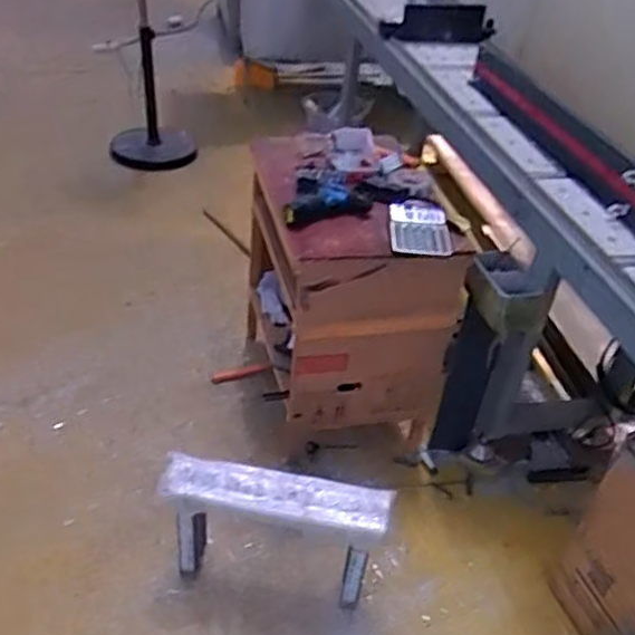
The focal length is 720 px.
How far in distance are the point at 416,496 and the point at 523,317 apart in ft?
1.955

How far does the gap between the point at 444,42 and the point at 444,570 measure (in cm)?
178.0

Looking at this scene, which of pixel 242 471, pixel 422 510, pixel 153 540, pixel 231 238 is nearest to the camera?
pixel 242 471

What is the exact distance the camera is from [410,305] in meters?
1.752

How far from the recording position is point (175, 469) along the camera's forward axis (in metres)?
1.527

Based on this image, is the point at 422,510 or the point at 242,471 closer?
the point at 242,471

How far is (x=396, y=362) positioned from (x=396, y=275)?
0.841 ft

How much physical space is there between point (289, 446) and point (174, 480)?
1.751ft

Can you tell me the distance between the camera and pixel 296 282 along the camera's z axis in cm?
164.2

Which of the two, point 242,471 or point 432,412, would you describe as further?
point 432,412

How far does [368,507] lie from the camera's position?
4.961 feet

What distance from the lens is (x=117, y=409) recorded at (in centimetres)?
210.2

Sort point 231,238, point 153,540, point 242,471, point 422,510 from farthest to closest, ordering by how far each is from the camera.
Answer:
1. point 231,238
2. point 422,510
3. point 153,540
4. point 242,471

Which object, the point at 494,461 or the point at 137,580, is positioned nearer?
the point at 137,580

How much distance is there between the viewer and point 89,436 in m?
2.011

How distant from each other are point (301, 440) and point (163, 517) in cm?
44.1

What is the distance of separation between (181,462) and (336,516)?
1.185ft

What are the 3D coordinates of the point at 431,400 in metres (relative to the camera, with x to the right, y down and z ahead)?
(0.313, 0.230, 1.971)

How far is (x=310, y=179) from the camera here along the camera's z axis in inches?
68.84

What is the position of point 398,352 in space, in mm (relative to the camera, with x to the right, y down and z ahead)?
(206, 91, 1824)

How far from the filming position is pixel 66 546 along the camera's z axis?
66.98 inches

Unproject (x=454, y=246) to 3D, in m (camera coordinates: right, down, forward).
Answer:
(0.311, -0.158, 1.671)

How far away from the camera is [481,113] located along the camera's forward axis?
2115mm
